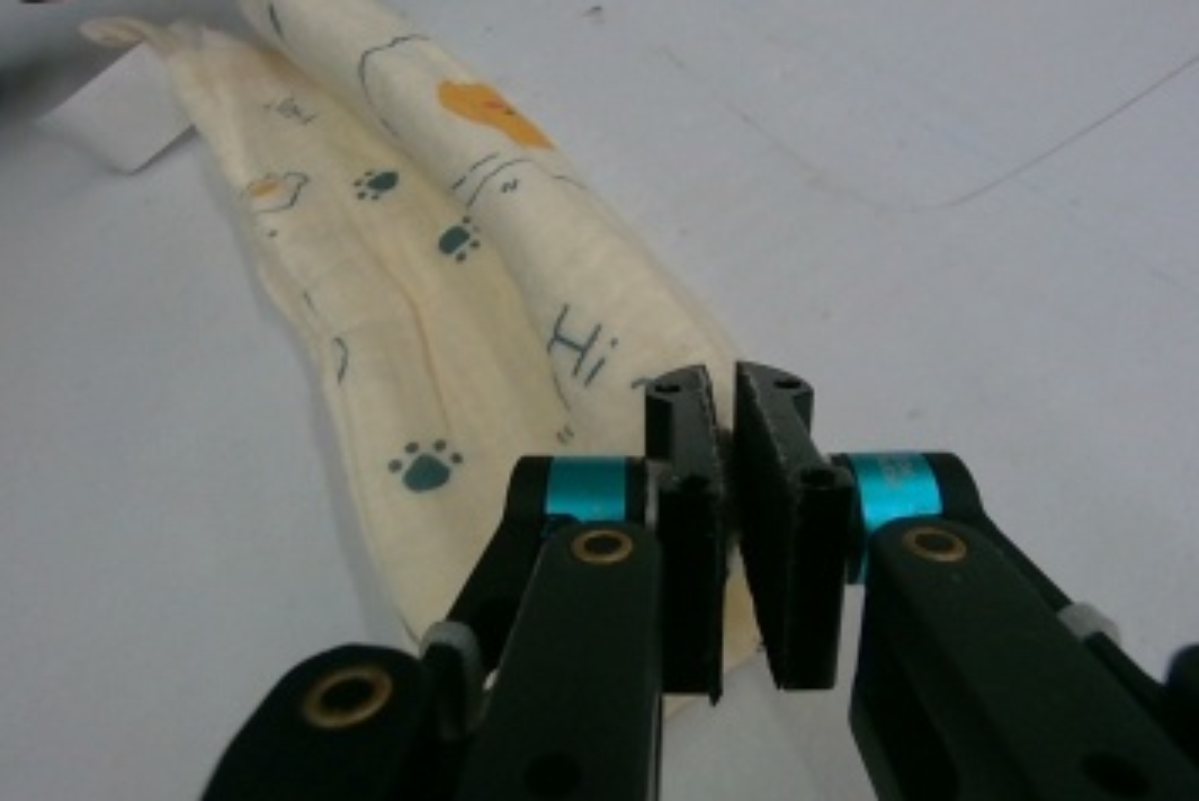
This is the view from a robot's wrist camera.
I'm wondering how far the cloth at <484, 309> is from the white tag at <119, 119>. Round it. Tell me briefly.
About 19 cm.
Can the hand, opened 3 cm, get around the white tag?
No.
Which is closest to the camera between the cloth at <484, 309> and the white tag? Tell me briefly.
Should be the cloth.
